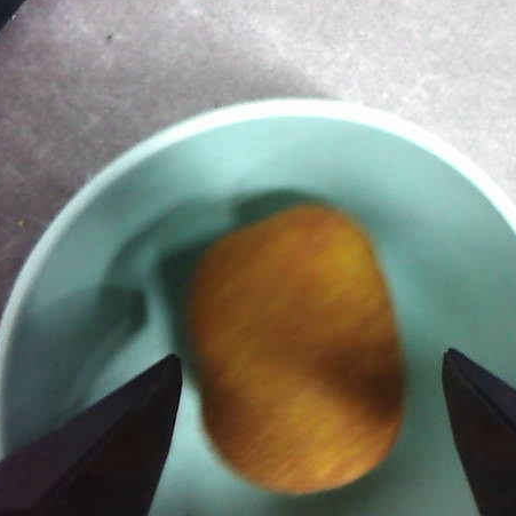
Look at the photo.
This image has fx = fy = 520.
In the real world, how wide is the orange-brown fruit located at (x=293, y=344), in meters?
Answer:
roughly 0.050 meters
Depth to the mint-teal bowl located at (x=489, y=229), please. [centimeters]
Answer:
Roughly 12.2 centimeters.
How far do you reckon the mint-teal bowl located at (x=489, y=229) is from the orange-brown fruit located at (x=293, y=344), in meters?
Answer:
Roughly 0.053 meters.
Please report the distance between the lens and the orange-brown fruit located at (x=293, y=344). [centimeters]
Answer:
That's 11.8 centimeters.
